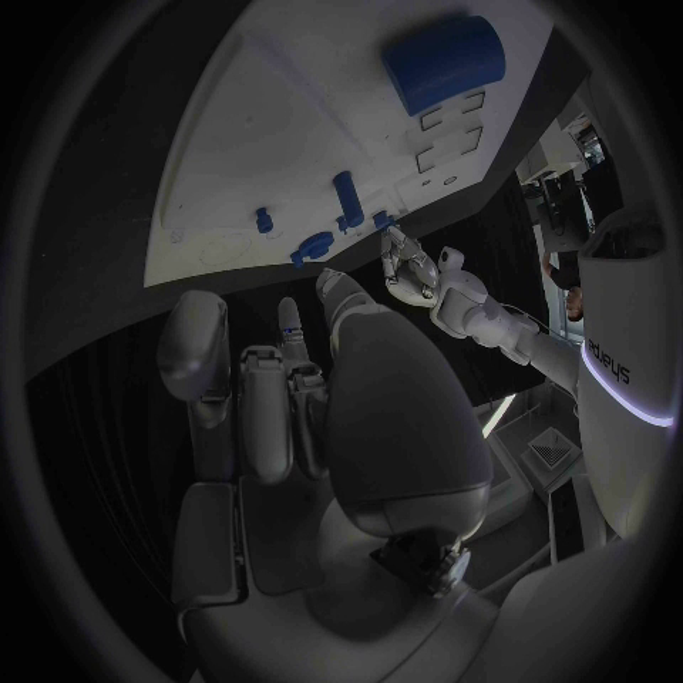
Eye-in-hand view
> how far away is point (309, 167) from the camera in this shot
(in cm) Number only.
11.5
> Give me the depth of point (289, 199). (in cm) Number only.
14.5
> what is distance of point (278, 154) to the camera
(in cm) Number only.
9.2
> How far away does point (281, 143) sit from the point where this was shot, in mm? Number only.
85
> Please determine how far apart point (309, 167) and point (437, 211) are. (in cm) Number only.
42.5
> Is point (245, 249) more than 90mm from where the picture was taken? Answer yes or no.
Yes
